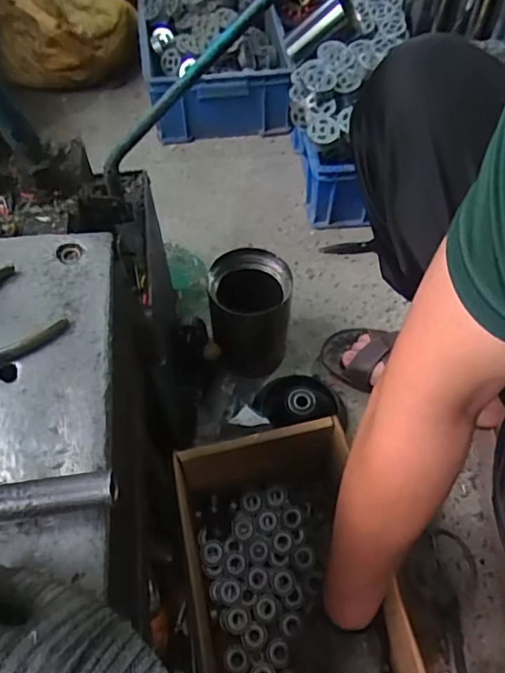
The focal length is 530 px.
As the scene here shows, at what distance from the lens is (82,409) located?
13.27 inches

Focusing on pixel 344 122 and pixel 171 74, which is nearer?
pixel 344 122

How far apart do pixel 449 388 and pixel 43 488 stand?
9.90 inches

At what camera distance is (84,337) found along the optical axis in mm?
365

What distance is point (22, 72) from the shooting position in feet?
3.954

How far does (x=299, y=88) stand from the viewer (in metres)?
0.964

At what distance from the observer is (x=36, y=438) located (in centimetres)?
33.0

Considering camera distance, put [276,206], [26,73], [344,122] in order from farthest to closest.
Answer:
[26,73], [276,206], [344,122]

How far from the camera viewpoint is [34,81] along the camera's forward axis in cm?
121.2

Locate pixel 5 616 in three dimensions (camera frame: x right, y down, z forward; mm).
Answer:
(-105, 120, 234)

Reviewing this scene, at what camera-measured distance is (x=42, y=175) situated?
0.539 m

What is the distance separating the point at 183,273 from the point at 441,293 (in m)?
0.699

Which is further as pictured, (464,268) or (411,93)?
(411,93)

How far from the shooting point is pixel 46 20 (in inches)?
41.57

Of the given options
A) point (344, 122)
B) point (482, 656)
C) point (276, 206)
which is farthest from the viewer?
point (276, 206)

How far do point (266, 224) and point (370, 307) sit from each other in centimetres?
28.1

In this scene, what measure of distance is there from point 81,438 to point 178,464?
257mm

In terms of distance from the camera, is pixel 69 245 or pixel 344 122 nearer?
pixel 69 245

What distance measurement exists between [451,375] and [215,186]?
34.15 inches

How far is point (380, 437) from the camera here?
0.378m

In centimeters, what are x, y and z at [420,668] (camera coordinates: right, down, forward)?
(15.0, 29.5, 46.3)

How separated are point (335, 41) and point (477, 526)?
0.865m

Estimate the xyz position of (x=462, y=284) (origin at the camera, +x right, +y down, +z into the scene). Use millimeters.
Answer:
(125, -31, 311)
